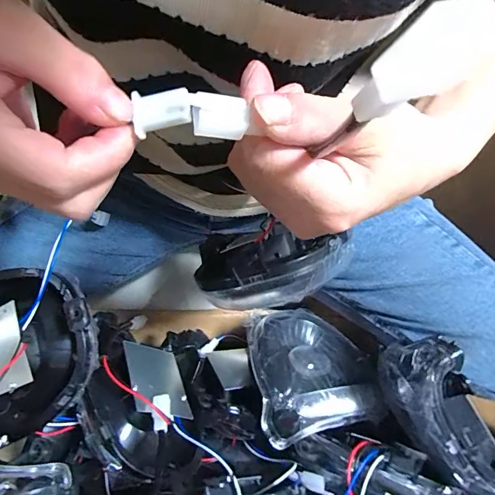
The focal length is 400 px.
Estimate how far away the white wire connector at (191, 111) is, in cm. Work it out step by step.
Endpoints: (132, 113), (250, 114)
Physical size ≈ 4.1 cm
Apparent size = sqrt((250 - 132)^2 + (114 - 113)^2) = 118 px
Depth = focal length * physical size / apparent size = 400 * 4.1 / 118 = 13.9 cm
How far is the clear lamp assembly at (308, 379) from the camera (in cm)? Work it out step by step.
Endpoints: (284, 309), (320, 432)
Physical size ≈ 12.6 cm
Apparent size = sqrt((320 - 284)^2 + (432 - 309)^2) = 128 px
Depth = focal length * physical size / apparent size = 400 * 12.6 / 128 = 39.4 cm
